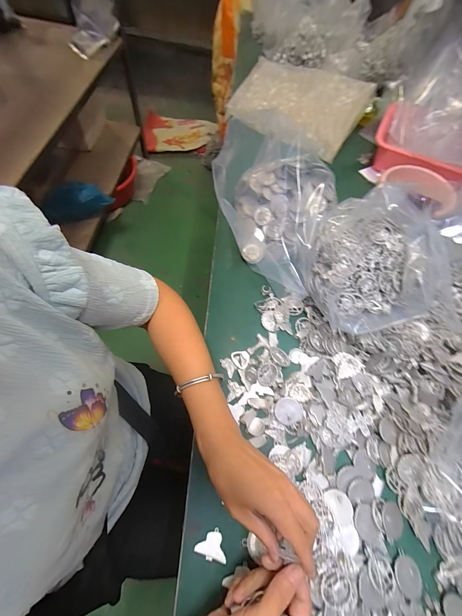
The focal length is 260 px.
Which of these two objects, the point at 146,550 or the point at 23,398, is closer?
the point at 23,398

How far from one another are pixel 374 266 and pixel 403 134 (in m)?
0.507

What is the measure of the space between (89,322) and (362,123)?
90.6 centimetres

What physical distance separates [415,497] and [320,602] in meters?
0.172

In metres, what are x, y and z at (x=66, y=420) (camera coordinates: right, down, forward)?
(-0.140, 0.096, 0.222)

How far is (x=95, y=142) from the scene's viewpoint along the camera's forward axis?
1289mm

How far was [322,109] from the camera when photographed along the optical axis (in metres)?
0.709

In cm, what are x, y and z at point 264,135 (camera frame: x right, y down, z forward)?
(8.9, -46.3, 69.7)

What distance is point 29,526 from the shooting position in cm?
19.3

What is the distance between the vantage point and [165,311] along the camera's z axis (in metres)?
0.348

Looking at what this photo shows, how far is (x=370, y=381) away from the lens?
0.405 metres

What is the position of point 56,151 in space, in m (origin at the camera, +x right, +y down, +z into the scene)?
(-0.867, -0.776, 1.291)

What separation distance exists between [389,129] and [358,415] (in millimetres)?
721

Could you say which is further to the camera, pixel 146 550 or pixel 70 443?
pixel 146 550

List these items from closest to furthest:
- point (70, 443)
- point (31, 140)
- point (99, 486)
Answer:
point (70, 443) → point (99, 486) → point (31, 140)

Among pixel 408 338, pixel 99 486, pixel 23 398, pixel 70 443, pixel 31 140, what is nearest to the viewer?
pixel 23 398

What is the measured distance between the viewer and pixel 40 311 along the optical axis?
0.719 feet

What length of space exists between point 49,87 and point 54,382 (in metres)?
1.200

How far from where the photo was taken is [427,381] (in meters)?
0.394

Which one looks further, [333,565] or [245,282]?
[245,282]

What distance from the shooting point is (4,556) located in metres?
0.177

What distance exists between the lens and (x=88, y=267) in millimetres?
267

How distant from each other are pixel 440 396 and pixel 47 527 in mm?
488
